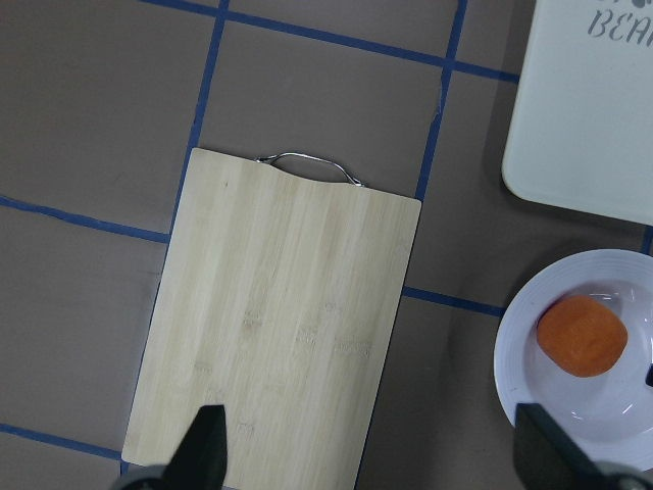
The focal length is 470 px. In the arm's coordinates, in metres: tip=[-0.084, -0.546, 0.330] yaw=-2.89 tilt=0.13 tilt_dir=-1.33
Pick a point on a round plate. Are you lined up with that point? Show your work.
Round plate: at (604, 410)
Going straight down, the gripper lands at: (344, 308)
Offset right in the picture ≈ 0.269 m
Offset up in the picture ≈ -0.115 m
Picture right, in the arm's axes = (cos(yaw), sin(yaw)) = (cos(-2.89), sin(-2.89)) = (-0.969, -0.249)
Picture up, in the arm's axes = (-sin(yaw), cos(yaw)) = (0.249, -0.969)
Move = offset right · picture right + offset up · picture up = 0.269 · (-0.969, -0.249) + (-0.115) · (0.249, -0.969) = (-0.289, 0.044) m
Goal = tip + move = (-0.084, -0.546) + (-0.289, 0.044) = (-0.373, -0.502) m
Length of the move = √((-0.289)² + 0.044²) = 0.292 m
Lined up (within 0.02 m)? 0.292 ≥ 0.02, so no
